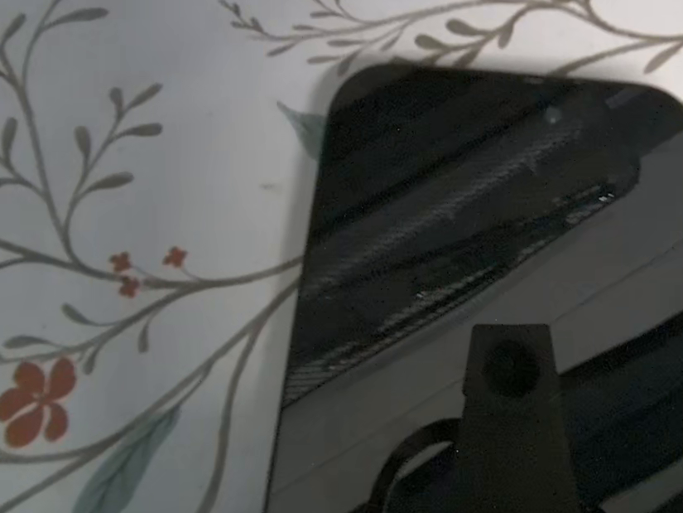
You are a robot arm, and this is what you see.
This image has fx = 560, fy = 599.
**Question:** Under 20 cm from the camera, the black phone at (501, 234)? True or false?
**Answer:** True

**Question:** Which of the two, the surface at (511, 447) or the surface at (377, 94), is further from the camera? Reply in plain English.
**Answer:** Between the surface at (511, 447) and the surface at (377, 94), the one lying at greater depth is the surface at (377, 94).

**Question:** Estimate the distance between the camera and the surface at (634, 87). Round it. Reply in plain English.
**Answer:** The camera depth at the surface at (634, 87) is 10 cm.

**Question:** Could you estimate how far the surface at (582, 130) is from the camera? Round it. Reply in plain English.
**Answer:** Along the camera's viewing axis, the surface at (582, 130) is 10 cm out.

